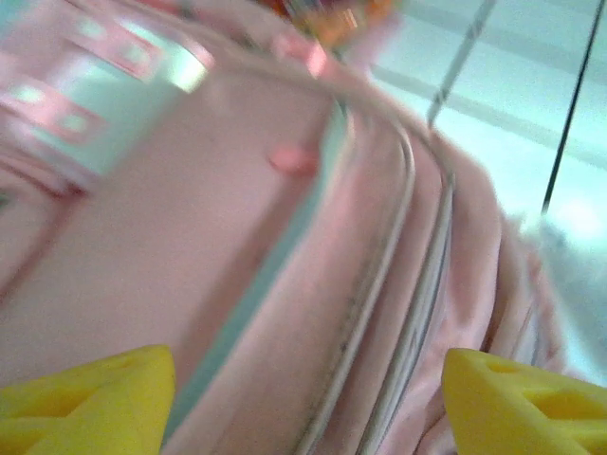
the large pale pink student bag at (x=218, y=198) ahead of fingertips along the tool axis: 10.6cm
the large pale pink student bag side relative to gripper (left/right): left
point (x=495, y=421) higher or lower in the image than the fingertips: lower
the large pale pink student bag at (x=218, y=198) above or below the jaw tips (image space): above
